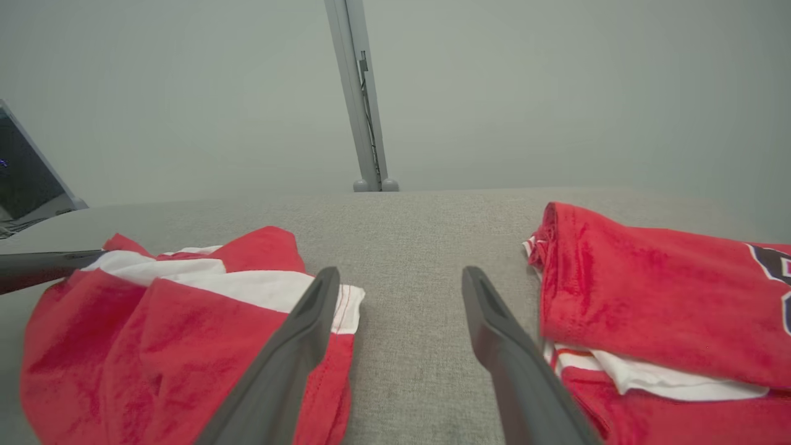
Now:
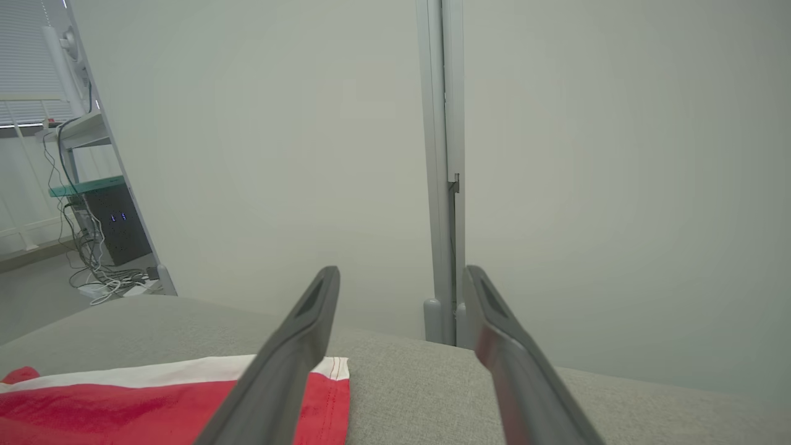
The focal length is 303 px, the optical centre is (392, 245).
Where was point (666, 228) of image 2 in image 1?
[532, 86]
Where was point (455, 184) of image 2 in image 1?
[363, 62]
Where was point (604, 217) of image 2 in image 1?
[486, 82]
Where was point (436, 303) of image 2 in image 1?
[364, 183]
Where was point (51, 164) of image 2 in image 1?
out of view
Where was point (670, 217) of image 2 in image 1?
[534, 76]
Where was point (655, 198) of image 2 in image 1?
[523, 59]
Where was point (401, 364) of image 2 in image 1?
[332, 200]
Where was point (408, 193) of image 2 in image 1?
[321, 77]
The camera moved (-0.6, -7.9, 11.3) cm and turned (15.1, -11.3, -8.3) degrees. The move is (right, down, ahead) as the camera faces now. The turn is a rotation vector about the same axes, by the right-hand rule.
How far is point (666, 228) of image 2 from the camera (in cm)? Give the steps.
Match in image 1: (532, 86)
Lens distortion: too large to triangulate
Depth ≈ 44.3 cm
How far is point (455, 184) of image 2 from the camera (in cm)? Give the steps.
Match in image 1: (363, 62)
Lens distortion: small
Corrected for the turn = (363, 62) rotated by (-15.1, 11.3, 8.3) degrees = (442, 159)
Disparity in y = 159 - 184 = -25 px
Pixels from centre = 159 - 245 = -86 px
Depth = (focal length × move down - pixels from centre × move ahead) / disparity = (303 × (-7.9) - (-86) × 11.3) / (-25) = (-2393.7 - (-971.8)) / (-25) = -1421.9 / (-25) = 56.9 cm
